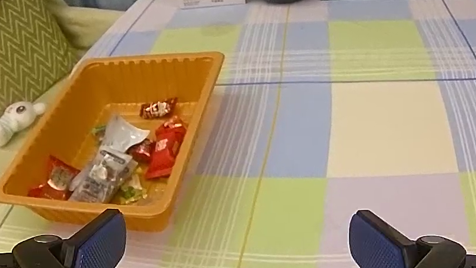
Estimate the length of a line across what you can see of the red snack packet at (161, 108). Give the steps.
True size ≈ 5.0 cm
Edge pixels: (140, 113), (175, 105)
Size in pixels = √((175 − 140)² + (113 − 105)²) = 36 px
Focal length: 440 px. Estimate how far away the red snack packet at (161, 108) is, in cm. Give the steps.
Depth = focal length × true size / size in pixels = 440 × 5.0 / 36 = 61.1 cm
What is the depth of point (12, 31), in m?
1.254
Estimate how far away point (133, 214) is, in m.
0.378
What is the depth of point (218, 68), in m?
0.549
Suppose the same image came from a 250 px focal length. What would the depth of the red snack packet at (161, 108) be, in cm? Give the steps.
Depth = focal length × true size / size in pixels = 250 × 5.0 / 36 = 34.7 cm
